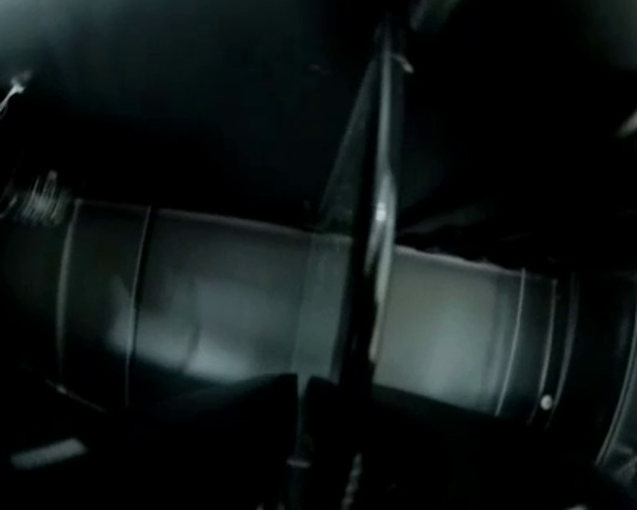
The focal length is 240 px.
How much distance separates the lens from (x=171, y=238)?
0.831 feet

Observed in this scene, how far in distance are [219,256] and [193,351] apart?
11.5cm

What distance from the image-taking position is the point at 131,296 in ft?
0.791

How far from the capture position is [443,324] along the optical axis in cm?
28.1

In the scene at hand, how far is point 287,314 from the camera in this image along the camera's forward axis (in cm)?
25.9

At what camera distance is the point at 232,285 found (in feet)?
0.837

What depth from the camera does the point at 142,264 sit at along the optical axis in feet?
0.809

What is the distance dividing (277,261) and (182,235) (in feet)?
0.379

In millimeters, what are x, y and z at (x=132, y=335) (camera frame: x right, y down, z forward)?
(-224, 97, 238)

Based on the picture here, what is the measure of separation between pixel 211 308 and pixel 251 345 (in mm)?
61

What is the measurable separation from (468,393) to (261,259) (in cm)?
33.1

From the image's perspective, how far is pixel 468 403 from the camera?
0.280 m

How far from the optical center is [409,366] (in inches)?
10.77

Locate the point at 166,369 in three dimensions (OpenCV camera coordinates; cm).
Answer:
(-18.0, 13.6, 24.0)

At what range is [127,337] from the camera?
236 mm

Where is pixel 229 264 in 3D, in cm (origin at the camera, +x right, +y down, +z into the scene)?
(-9.9, 1.0, 25.7)
